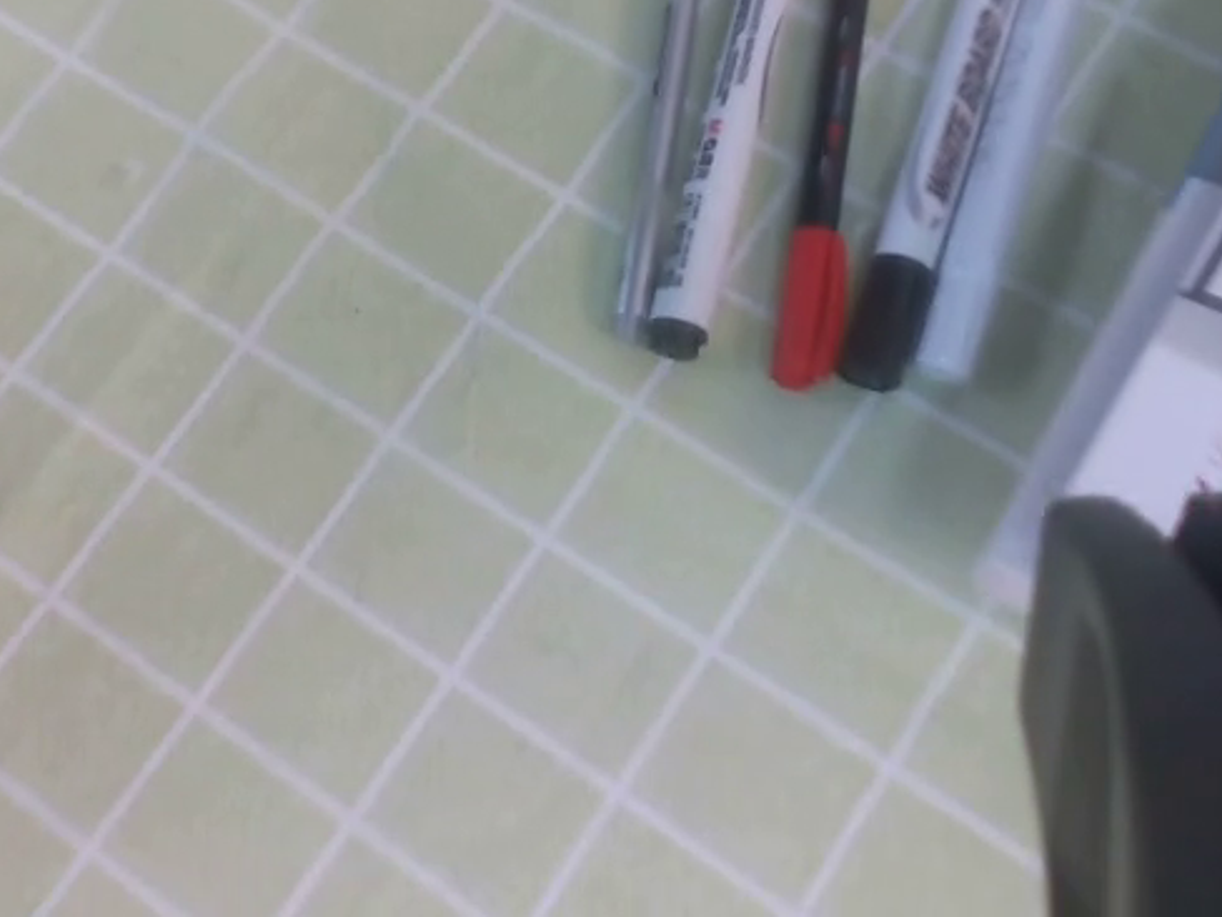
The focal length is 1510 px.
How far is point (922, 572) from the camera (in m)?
0.359
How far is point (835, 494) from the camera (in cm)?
36.7
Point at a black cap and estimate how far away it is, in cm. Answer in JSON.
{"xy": [897, 291], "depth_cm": 36.9}
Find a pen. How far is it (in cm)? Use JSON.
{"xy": [815, 301], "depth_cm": 37.3}
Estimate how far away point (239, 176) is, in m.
0.412
